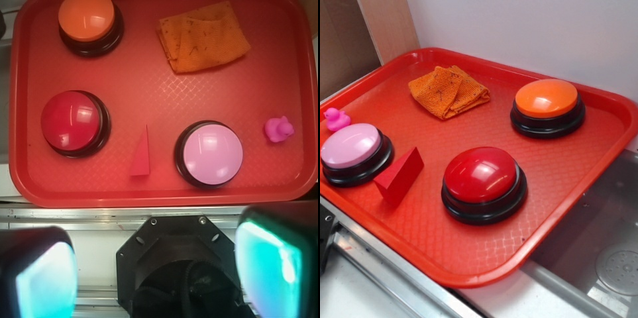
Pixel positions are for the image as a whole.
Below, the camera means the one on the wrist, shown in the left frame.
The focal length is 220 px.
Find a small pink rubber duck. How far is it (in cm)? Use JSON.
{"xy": [278, 129], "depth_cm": 26.5}
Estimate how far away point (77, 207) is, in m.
0.277
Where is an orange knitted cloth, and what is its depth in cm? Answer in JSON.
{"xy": [201, 36], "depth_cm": 27.3}
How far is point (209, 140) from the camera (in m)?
0.248
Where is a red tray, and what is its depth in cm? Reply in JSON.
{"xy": [290, 179], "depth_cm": 28.0}
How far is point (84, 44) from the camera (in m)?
0.265
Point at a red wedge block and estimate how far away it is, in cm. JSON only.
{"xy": [141, 157], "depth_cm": 26.7}
